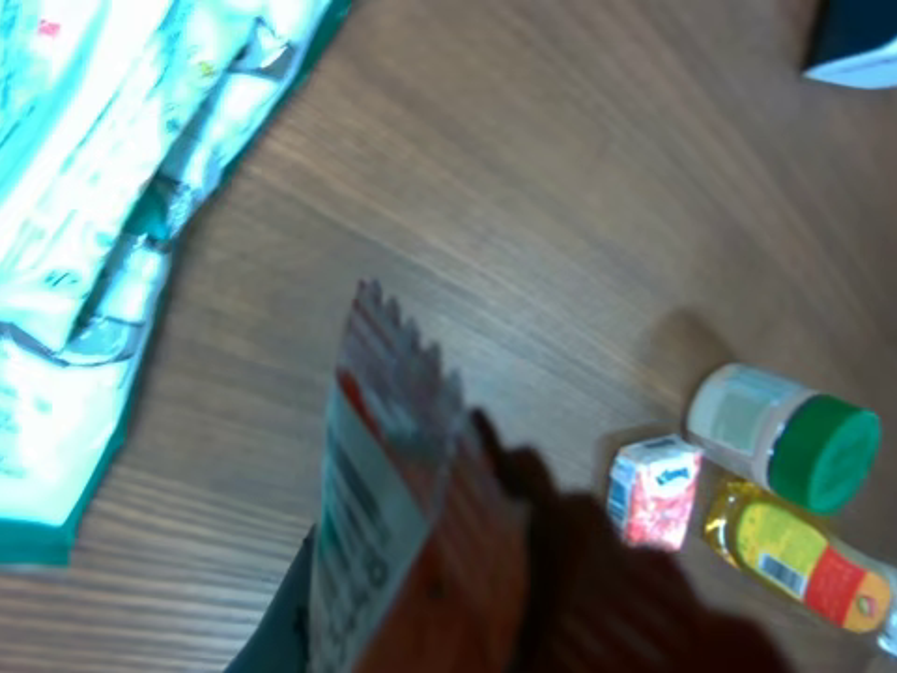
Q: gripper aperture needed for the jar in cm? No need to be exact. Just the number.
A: 6
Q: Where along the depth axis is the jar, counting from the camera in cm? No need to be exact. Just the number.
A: 34
